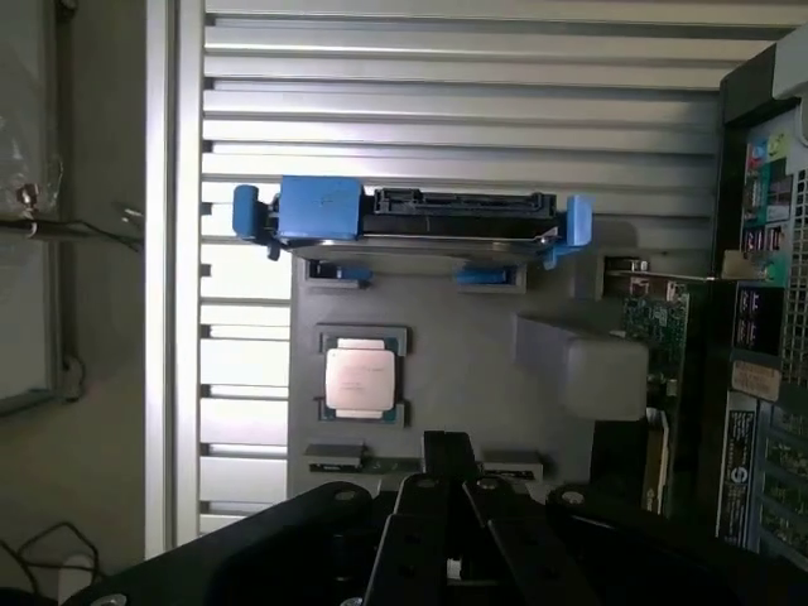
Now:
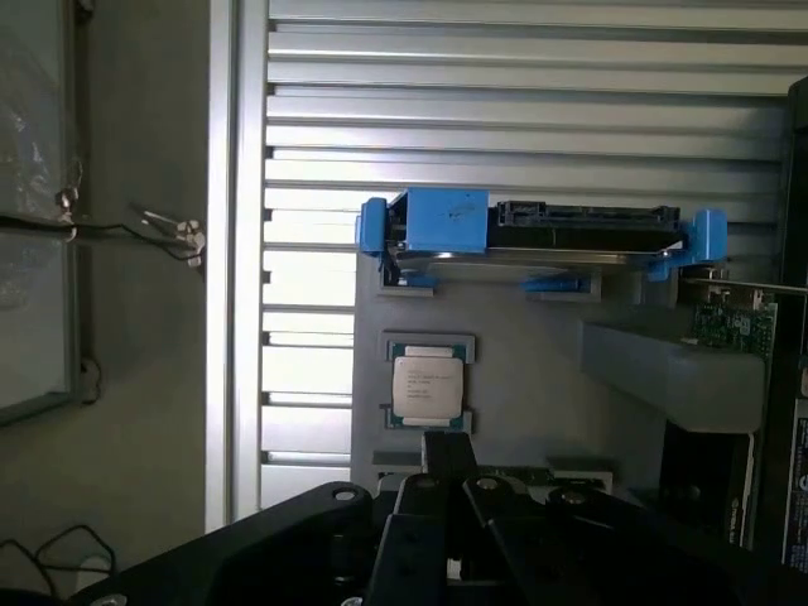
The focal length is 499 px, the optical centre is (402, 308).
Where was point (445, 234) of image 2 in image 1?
[316, 221]
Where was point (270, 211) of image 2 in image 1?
[210, 205]
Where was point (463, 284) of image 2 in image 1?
[398, 277]
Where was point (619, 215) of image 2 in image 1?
[494, 202]
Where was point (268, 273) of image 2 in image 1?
[207, 266]
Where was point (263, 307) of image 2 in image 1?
[201, 300]
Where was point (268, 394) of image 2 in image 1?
[208, 387]
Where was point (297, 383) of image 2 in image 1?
[236, 375]
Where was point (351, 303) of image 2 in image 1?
[287, 296]
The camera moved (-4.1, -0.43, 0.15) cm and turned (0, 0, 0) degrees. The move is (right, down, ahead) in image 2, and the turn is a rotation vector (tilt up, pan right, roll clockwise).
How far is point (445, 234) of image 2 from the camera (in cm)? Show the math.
Same point in image 1: (316, 221)
Lens distortion: small
With the camera's turn undone = (316, 221) rotated by (0, 0, 0) degrees = (316, 221)
Disparity in x = 316 − 445 = -129 px
Pixels from centre = 316 − 402 = -86 px
Depth = (focal length × move right − pixels from centre × move ahead) ÷ disparity = (499 × (-4.1) − (-86) × 0.15) ÷ (-129) = (-2045.9 − (-12.9)) ÷ (-129) = -2033 ÷ (-129) = 15.8 cm
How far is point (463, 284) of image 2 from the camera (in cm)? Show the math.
Same point in image 1: (398, 277)
Lens distortion: small
With the camera's turn undone = (398, 277) rotated by (0, 0, 0) degrees = (398, 277)
Disparity in x = 398 − 463 = -65 px
Pixels from centre = 398 − 402 = -4 px
Depth = (focal length × move right − pixels from centre × move ahead) ÷ disparity = (499 × (-4.1) − (-4) × 0.15) ÷ (-65) = (-2045.9 − (-0.6)) ÷ (-65) = -2045.3 ÷ (-65) = 31.5 cm
